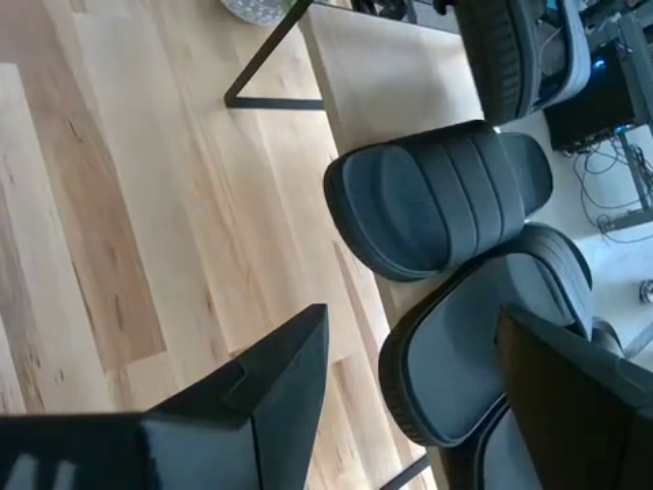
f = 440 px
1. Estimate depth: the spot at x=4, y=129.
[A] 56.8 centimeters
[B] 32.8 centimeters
B
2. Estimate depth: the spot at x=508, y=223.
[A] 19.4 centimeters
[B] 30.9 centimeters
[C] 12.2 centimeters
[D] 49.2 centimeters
B
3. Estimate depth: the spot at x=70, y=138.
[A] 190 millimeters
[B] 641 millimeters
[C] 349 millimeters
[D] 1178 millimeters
C
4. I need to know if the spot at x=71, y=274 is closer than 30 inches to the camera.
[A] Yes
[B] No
A
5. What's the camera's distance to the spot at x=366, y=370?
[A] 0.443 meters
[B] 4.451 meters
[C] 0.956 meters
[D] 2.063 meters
A
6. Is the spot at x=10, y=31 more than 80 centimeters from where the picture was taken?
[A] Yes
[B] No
B
